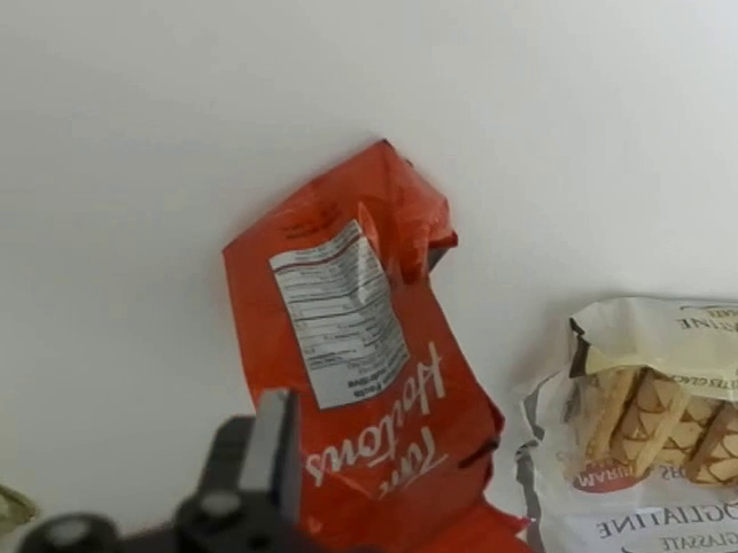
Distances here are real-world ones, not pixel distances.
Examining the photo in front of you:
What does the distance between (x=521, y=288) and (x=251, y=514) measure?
335mm

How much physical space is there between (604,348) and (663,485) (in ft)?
0.38

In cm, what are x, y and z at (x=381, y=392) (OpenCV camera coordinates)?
(0.5, 4.2, 30.3)

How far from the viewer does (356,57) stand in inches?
14.49

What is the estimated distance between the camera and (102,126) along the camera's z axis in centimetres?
38.9

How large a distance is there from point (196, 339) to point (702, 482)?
0.950 ft

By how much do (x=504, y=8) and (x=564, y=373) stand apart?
7.62 inches

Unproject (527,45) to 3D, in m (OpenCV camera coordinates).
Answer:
(0.067, -0.097, 0.363)

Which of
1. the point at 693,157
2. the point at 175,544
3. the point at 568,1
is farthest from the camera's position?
the point at 693,157

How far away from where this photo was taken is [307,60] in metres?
0.37

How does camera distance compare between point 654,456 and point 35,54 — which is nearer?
point 35,54

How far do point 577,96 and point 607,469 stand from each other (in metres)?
0.21

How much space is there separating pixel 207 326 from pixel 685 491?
277 millimetres

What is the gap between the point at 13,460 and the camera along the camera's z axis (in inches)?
20.46

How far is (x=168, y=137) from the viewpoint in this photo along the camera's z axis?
1.285ft

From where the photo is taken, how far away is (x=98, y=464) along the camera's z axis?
522mm

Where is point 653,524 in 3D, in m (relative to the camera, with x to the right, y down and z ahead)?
(0.150, 0.131, 0.436)

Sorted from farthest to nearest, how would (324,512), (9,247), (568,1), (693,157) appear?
(9,247), (693,157), (568,1), (324,512)

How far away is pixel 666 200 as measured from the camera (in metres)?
0.40

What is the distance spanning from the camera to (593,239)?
1.359ft

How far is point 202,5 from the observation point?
35.7 centimetres

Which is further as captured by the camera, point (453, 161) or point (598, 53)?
point (453, 161)

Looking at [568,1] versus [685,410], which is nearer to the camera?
[568,1]
